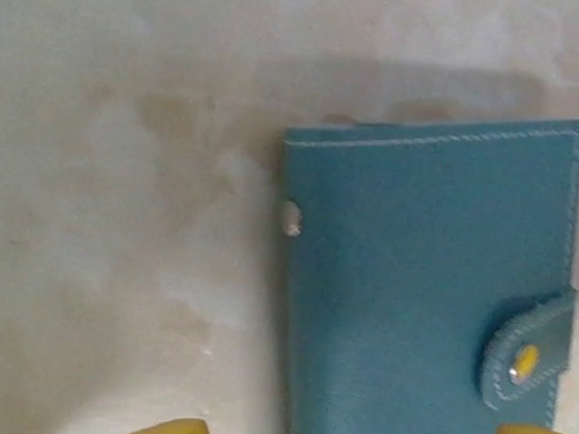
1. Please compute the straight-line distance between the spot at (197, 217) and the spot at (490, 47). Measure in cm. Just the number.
8.1
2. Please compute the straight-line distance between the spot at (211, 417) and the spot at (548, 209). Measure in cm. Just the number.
8.3
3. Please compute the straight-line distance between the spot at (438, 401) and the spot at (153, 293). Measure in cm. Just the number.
6.2
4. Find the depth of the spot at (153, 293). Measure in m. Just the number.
0.106
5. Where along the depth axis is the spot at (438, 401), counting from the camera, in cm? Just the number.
12.4
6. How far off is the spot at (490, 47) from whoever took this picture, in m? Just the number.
0.141
